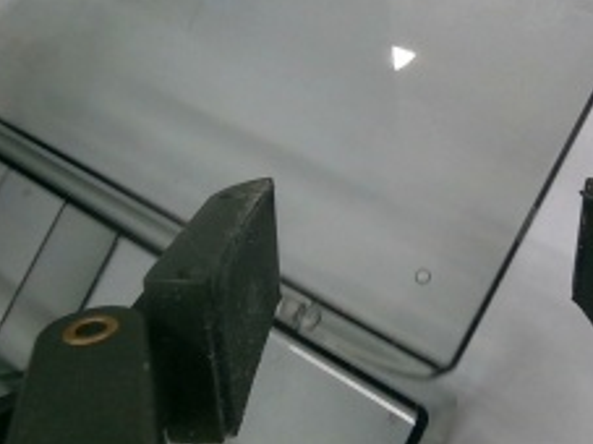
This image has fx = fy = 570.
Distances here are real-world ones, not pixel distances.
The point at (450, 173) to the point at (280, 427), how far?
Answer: 82 mm.
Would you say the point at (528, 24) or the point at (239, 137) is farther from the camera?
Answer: The point at (239, 137).
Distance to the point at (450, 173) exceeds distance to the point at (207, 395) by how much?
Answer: 77 mm.
